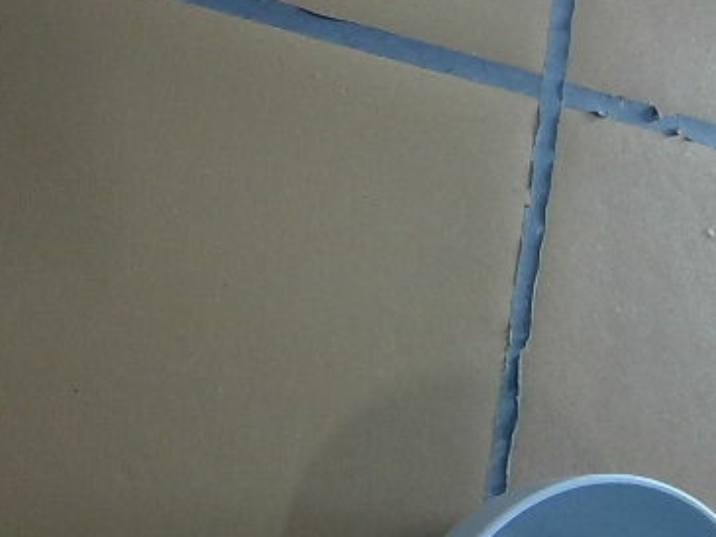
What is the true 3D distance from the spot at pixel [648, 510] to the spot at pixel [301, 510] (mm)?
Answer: 114 mm.
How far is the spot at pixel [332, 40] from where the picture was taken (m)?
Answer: 0.33 m.
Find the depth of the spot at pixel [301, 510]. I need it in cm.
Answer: 31 cm.
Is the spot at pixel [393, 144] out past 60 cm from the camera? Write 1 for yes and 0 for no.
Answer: 0
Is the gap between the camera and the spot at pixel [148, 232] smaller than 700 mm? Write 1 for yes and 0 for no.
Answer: 1
